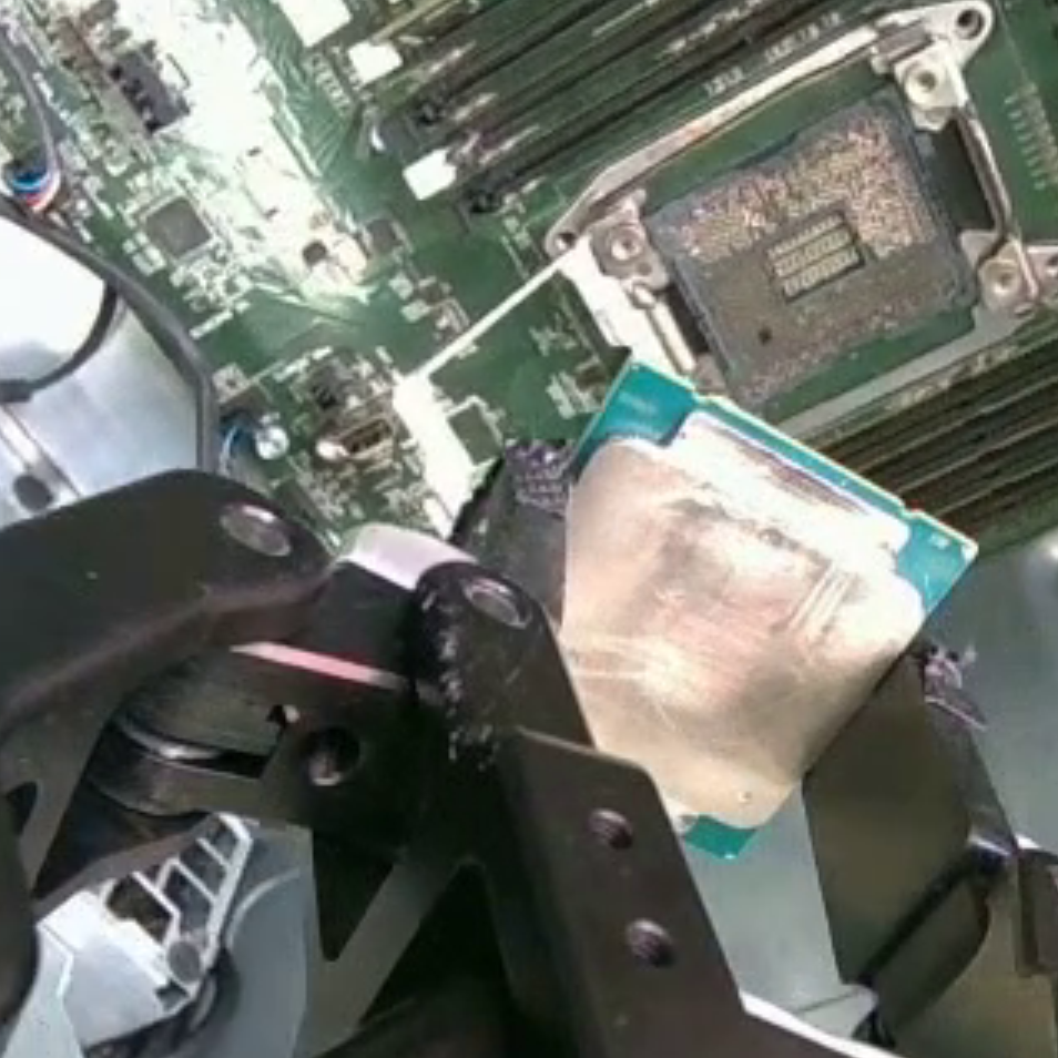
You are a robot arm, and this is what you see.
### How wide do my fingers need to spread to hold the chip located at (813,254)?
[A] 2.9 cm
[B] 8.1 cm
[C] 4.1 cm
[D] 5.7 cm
[D]

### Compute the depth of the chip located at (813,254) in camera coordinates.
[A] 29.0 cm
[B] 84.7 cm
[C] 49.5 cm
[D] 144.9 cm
[A]

